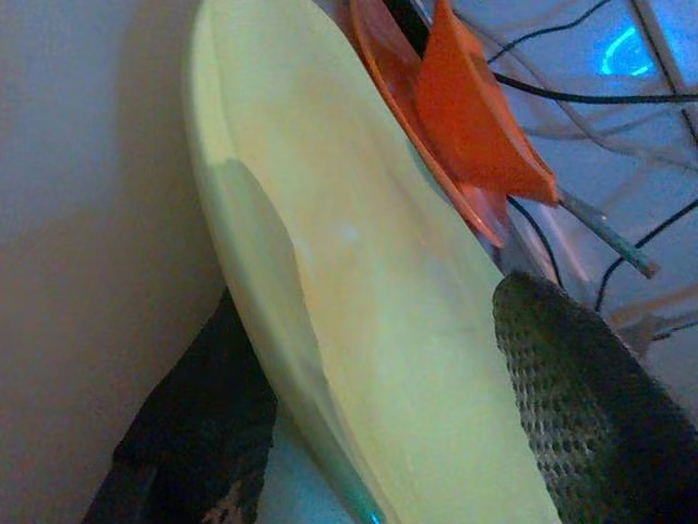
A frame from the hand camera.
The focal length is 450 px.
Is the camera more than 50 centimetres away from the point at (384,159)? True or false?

false

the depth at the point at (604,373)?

6.4 centimetres

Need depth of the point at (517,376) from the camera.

9.0 centimetres

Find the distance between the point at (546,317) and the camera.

7.8 centimetres

